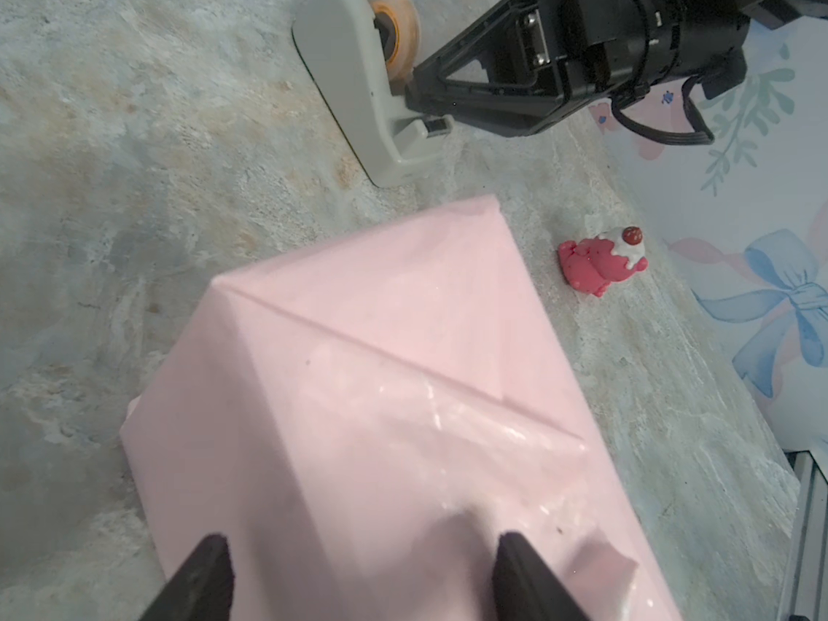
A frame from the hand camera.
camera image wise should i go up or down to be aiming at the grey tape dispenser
up

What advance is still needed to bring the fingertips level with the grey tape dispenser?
roughly 24 cm

